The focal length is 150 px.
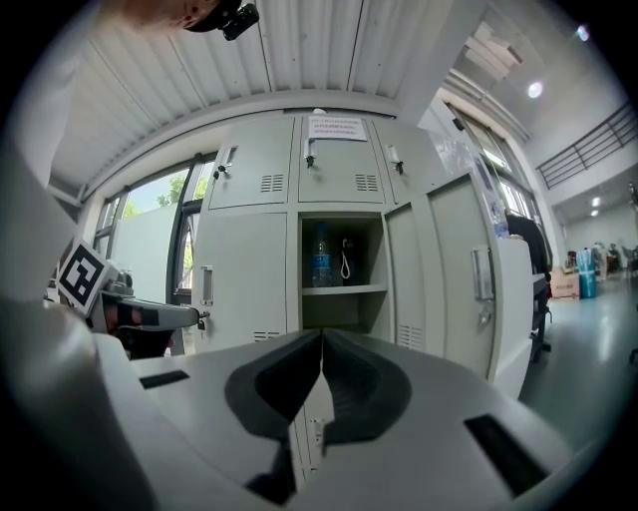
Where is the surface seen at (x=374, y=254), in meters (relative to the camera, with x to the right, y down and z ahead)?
(0.190, -0.007, 0.524)

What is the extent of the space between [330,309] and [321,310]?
4.5 centimetres

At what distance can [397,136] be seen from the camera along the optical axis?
1.587 ft

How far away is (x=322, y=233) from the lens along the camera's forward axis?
527 millimetres

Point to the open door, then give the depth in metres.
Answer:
[454,269], 0.234 metres

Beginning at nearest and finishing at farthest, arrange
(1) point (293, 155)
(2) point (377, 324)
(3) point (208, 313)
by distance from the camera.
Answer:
1. (3) point (208, 313)
2. (1) point (293, 155)
3. (2) point (377, 324)

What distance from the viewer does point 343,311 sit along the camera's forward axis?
0.72m

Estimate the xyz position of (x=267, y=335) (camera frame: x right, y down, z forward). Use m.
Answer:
(-0.135, 0.201, 0.341)

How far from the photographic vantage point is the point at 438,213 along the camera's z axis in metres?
0.26

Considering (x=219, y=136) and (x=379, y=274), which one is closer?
(x=379, y=274)

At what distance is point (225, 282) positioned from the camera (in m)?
0.36

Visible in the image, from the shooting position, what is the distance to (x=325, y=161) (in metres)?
0.44

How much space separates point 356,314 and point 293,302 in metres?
0.47

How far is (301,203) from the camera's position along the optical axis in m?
0.41

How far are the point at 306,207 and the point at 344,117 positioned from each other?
1.528 ft

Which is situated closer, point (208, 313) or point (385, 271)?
point (208, 313)

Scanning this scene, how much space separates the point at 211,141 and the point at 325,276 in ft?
6.02

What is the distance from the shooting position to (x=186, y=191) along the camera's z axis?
1149mm
